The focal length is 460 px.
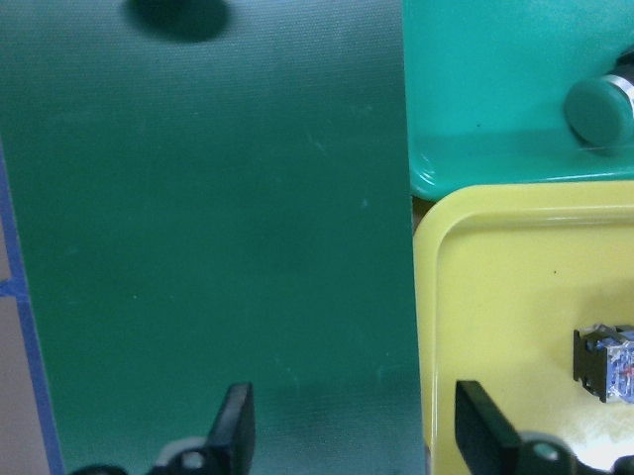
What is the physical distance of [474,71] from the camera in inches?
9.62

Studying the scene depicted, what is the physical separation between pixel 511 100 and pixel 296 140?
14.0 cm

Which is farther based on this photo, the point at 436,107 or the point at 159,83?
the point at 436,107

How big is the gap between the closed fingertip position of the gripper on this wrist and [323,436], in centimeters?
4.5

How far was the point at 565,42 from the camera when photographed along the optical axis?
0.25 meters

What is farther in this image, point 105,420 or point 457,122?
point 457,122

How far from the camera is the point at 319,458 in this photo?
19.6 centimetres

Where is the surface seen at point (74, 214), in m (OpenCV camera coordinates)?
(-0.091, -0.009, 0.171)

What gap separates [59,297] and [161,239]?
0.04m

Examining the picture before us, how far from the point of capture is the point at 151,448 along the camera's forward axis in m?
0.19

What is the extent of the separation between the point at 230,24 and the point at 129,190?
0.07 m

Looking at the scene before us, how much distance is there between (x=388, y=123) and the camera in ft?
0.58

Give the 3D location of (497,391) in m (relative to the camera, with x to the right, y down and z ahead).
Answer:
(0.107, 0.092, 0.275)

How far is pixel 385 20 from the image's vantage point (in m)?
0.17

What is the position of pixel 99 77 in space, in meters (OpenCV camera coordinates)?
(-0.079, -0.058, 0.165)

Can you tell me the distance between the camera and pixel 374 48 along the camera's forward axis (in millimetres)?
172

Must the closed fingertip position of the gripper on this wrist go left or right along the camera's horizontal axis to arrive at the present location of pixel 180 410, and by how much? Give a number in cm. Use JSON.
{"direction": "left", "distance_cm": 6.8}

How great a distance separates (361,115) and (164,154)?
75 mm

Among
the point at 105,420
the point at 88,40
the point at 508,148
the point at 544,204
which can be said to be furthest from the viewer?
the point at 508,148

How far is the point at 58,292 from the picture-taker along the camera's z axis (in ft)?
0.57

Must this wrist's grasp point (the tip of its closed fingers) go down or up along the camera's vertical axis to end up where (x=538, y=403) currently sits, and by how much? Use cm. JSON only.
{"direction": "down", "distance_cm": 4.3}

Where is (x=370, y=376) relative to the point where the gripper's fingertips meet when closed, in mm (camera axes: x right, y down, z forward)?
(10, 0, 32)

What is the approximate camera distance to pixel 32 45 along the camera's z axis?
0.16m

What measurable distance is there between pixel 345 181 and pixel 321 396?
0.09 m

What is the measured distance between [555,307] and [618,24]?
0.525 feet

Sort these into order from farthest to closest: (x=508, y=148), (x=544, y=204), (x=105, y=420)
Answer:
(x=508, y=148) > (x=544, y=204) > (x=105, y=420)

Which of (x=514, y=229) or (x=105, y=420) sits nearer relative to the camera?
(x=105, y=420)
